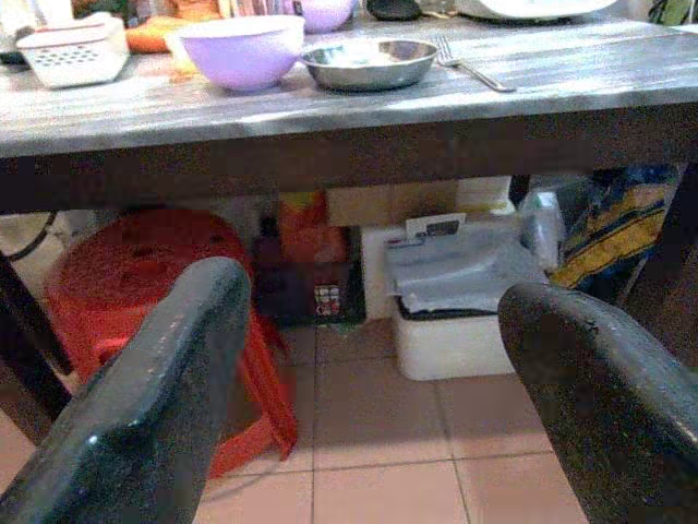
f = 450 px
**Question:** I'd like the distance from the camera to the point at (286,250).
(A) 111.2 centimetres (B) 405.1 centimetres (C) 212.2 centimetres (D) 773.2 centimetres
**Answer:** (A)

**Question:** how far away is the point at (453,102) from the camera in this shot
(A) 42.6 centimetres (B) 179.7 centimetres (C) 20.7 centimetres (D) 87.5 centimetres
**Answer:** (A)

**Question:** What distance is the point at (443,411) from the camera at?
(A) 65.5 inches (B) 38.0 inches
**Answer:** (B)

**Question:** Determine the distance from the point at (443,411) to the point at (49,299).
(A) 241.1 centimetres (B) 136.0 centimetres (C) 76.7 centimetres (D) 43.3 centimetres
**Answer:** (C)

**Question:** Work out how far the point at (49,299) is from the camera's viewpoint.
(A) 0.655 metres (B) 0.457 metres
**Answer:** (A)

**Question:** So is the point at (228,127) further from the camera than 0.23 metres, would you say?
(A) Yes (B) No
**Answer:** (A)

